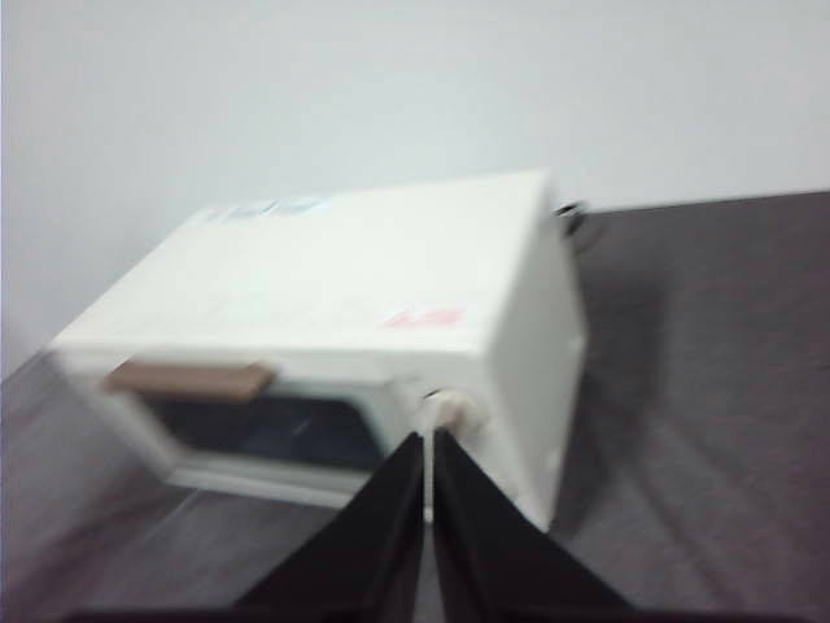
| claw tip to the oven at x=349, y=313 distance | 246 millimetres |
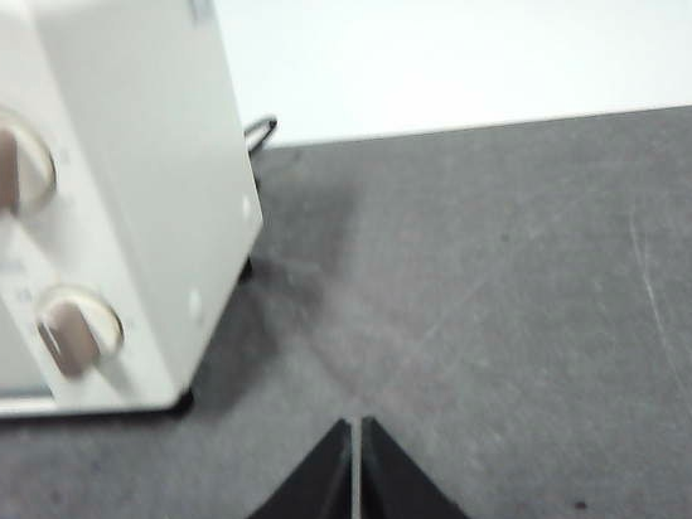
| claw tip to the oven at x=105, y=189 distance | 161 millimetres |
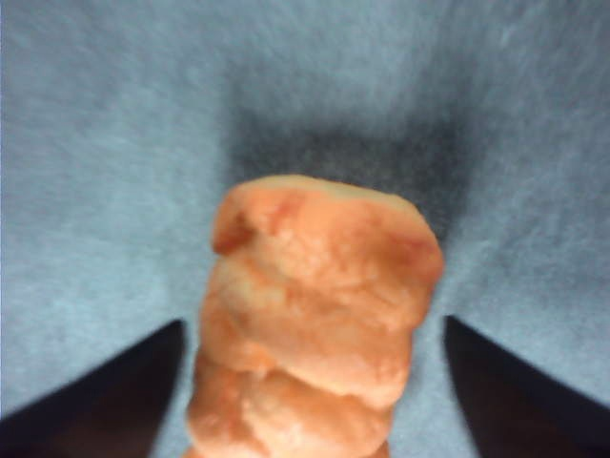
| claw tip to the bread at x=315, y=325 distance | 39 millimetres |
